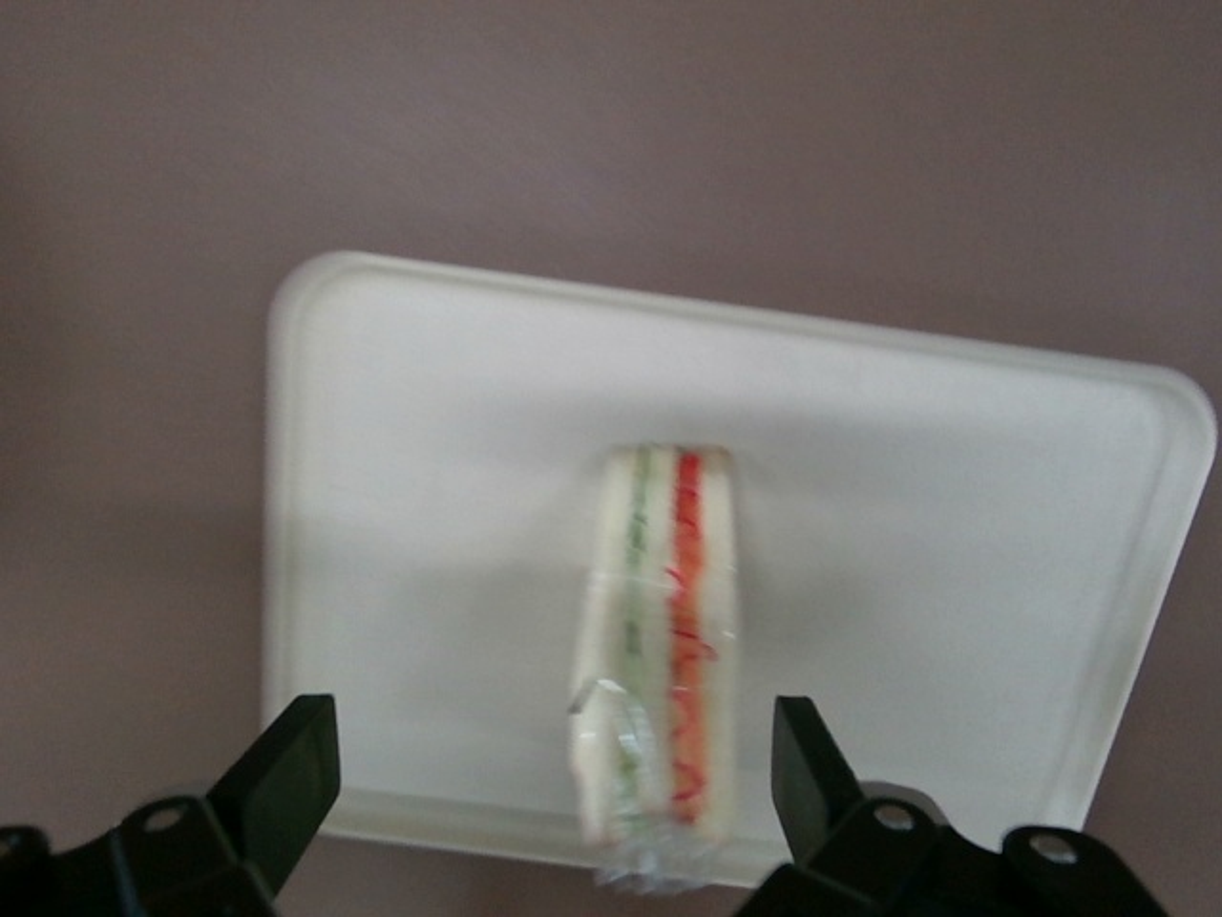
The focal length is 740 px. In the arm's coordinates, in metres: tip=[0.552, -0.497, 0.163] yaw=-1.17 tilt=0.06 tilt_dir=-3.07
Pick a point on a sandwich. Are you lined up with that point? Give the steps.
Sandwich: at (659, 633)
Where the gripper would land: (592, 510)
Error right in the picture ≈ 0.026 m
Error up in the picture ≈ -0.028 m
Picture right, in the arm's axes = (cos(yaw), sin(yaw)) = (cos(-1.17), sin(-1.17)) = (0.390, -0.921)
Picture up, in the arm's axes = (-sin(yaw), cos(yaw)) = (0.921, 0.390)
Move = error right · picture right + error up · picture up = 0.026 · (0.390, -0.921) + (-0.028) · (0.921, 0.390) = (-0.016, -0.035) m
Target = tip + move = (0.552, -0.497) + (-0.016, -0.035) = (0.536, -0.532) m
Length of the move = √((-0.016)² + (-0.035)²) = 0.038 m
Lined up (within 0.02 m)? 0.038 ≥ 0.02, so no
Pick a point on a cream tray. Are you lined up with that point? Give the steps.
Cream tray: at (422, 478)
Where the gripper would land: (592, 510)
Error right in the picture ≈ -0.071 m
Error up in the picture ≈ 0.015 m
Picture right, in the arm's axes = (cos(yaw), sin(yaw)) = (cos(-1.17), sin(-1.17)) = (0.390, -0.921)
Picture up, in the arm's axes = (-sin(yaw), cos(yaw)) = (0.921, 0.390)
Move = error right · picture right + error up · picture up = -0.071 · (0.390, -0.921) + 0.015 · (0.921, 0.390) = (-0.014, 0.071) m
Target = tip + move = (0.552, -0.497) + (-0.014, 0.071) = (0.538, -0.426) m
Length of the move = √((-0.014)² + 0.071²) = 0.072 m
Lined up (within 0.02 m)? 0.072 ≥ 0.02, so no
